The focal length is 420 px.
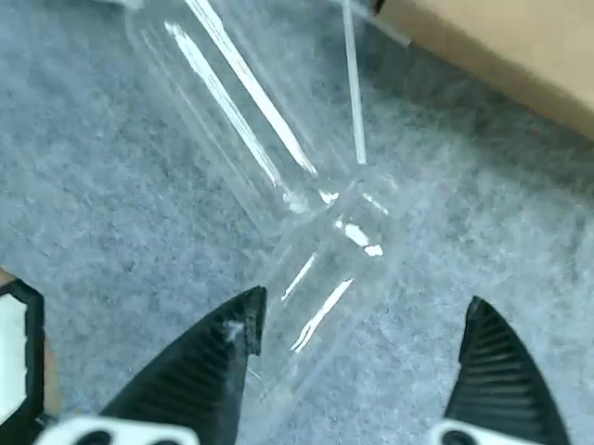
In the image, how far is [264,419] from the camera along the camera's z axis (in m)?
0.190

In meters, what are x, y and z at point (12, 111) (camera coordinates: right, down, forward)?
(-0.120, -0.046, 0.170)

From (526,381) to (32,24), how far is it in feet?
0.670

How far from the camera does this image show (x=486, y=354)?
0.310 feet

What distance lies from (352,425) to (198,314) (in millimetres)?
85

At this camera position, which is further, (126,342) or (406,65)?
(126,342)

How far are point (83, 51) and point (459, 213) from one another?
0.531 ft

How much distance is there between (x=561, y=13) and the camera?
11.7 centimetres

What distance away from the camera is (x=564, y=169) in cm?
16.3

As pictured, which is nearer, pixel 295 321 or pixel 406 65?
pixel 406 65

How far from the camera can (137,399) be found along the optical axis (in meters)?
0.081

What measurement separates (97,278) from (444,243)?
147 mm

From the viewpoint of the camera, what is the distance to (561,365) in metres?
0.177

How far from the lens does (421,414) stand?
0.608 feet

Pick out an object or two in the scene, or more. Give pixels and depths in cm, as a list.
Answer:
- bottle (320, 269): 17.5 cm

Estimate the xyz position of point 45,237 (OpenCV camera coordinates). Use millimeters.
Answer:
(-112, 6, 180)

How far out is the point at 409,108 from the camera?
162 millimetres
